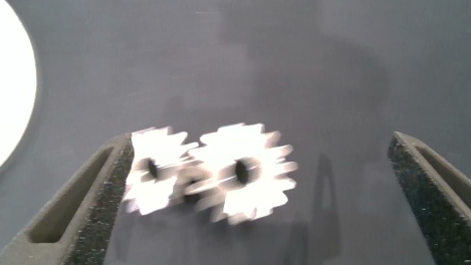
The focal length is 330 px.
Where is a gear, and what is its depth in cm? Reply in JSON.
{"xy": [243, 168], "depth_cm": 16.8}
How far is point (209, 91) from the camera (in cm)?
19.3
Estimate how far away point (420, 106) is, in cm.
20.3
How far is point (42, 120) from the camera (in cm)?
18.5
